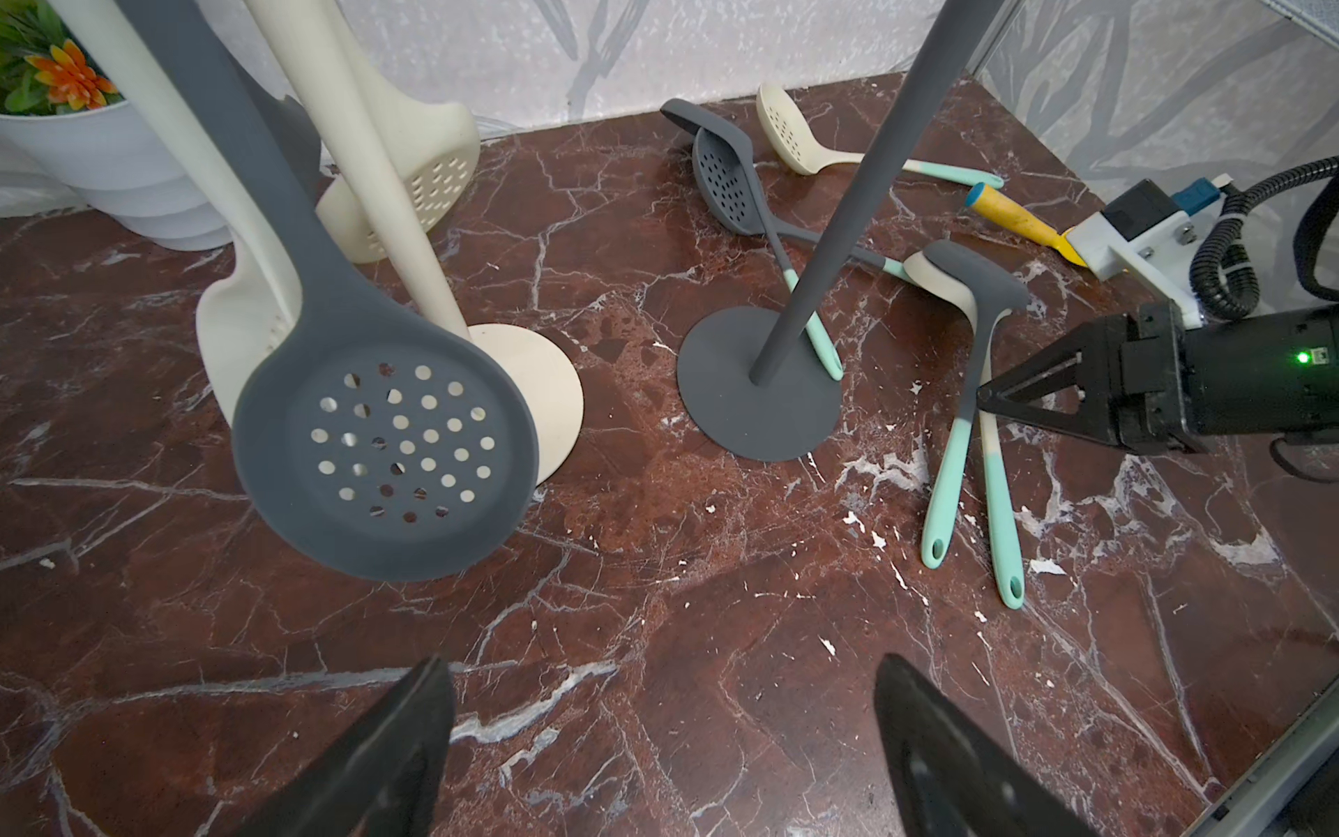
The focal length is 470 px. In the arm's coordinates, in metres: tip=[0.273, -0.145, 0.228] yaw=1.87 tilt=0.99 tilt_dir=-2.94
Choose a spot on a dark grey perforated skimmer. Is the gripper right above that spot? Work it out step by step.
Dark grey perforated skimmer: at (383, 443)
Spot straight below the gripper: (617, 695)
Gap right in the picture ≈ -0.102 m
Gap up in the picture ≈ 0.079 m
Picture right, in the arm's axes = (cos(yaw), sin(yaw)) = (cos(1.87), sin(1.87)) = (-0.295, 0.956)
Picture up, in the arm's axes = (-sin(yaw), cos(yaw)) = (-0.956, -0.295)
Move = gap right * picture right + gap up * picture up = -0.102 * (-0.295, 0.956) + 0.079 * (-0.956, -0.295) = (-0.045, -0.121) m
Goal = tip + move = (0.273, -0.145) + (-0.045, -0.121) = (0.228, -0.266) m
Length of the move = sqrt((-0.045)^2 + (-0.121)^2) = 0.129 m
Lined up (within 0.02 m)? 0.129 >= 0.02, so no
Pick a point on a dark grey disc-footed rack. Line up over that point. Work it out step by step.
Dark grey disc-footed rack: at (761, 390)
Spot straight below the gripper: (617, 695)
Gap right in the picture ≈ 0.108 m
Gap up in the picture ≈ 0.205 m
Picture right, in the arm's axes = (cos(yaw), sin(yaw)) = (cos(1.87), sin(1.87)) = (-0.295, 0.956)
Picture up, in the arm's axes = (-sin(yaw), cos(yaw)) = (-0.956, -0.295)
Move = gap right * picture right + gap up * picture up = 0.108 * (-0.295, 0.956) + 0.205 * (-0.956, -0.295) = (-0.228, 0.043) m
Goal = tip + move = (0.273, -0.145) + (-0.228, 0.043) = (0.045, -0.102) m
Length of the move = sqrt((-0.228)^2 + 0.043^2) = 0.232 m
Lined up to begin with (within 0.02 m)? 0.232 >= 0.02, so no
